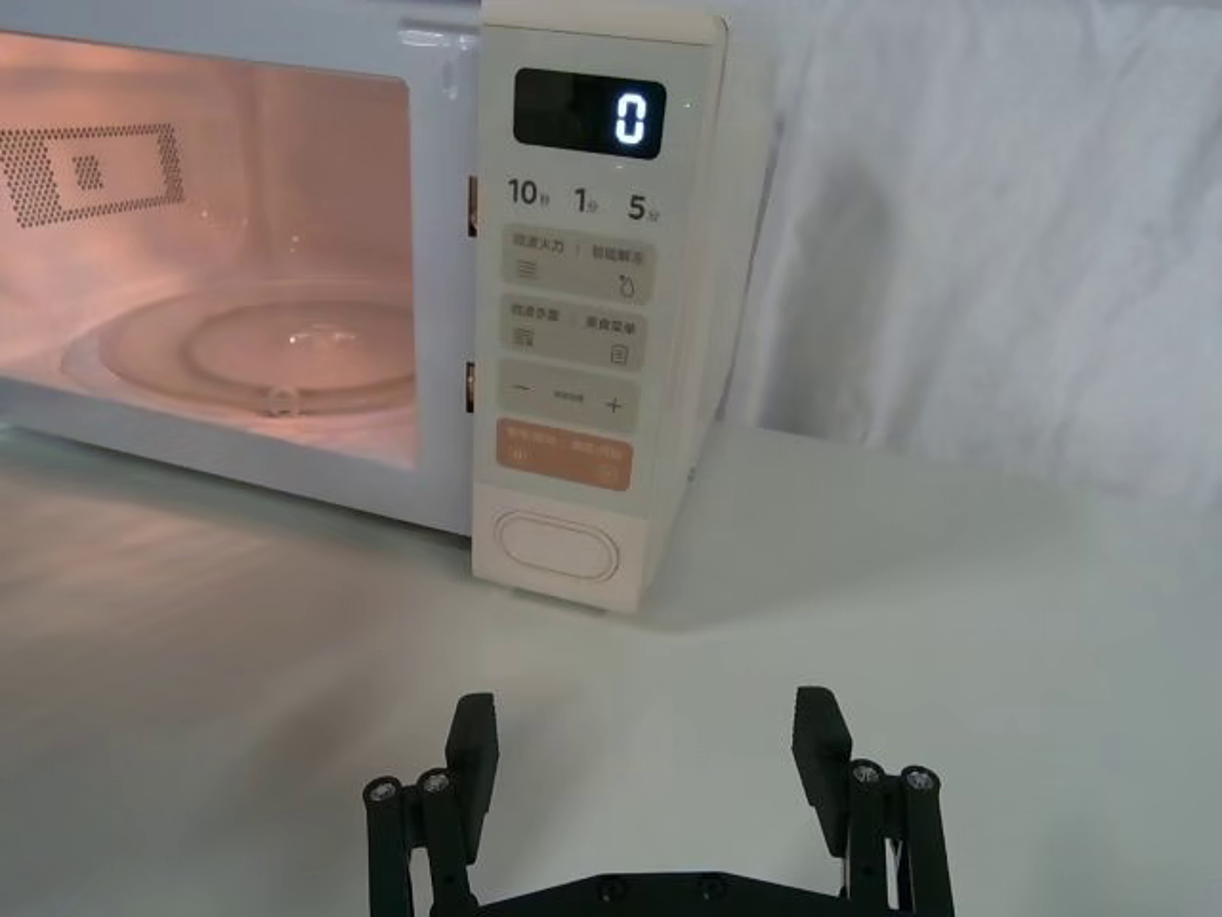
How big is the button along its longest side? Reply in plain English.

I'd put the button at 2.3 inches.

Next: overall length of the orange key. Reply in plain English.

Around 2.3 inches long.

